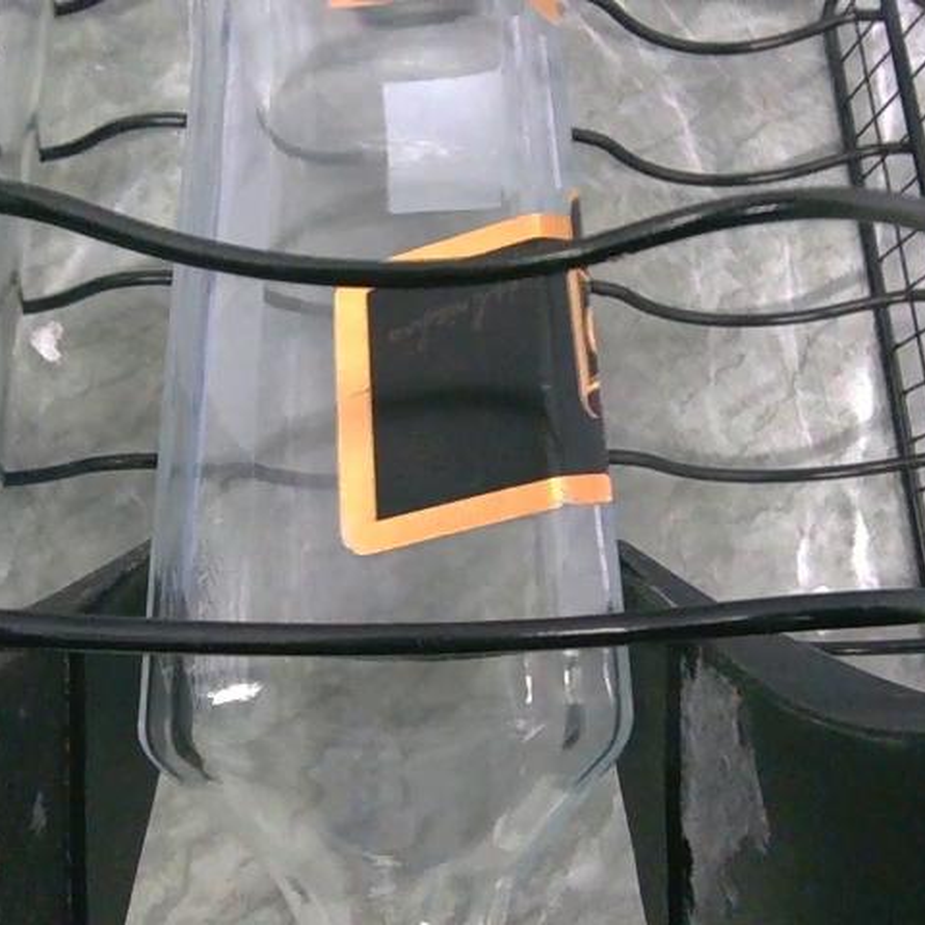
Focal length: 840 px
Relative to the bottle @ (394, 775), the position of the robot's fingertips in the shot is higher.
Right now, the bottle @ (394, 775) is 0.050 metres from the gripper tips.
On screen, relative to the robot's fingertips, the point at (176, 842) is lower.
